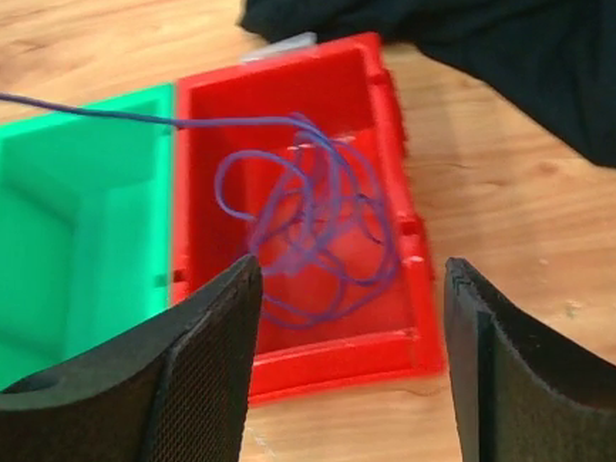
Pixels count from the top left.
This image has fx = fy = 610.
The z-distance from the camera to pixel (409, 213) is 28cm.
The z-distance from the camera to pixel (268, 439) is 34cm.
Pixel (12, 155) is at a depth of 39cm.
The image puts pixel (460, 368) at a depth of 11cm.
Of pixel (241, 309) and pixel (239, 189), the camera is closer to pixel (241, 309).
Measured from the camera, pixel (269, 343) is 36cm away.
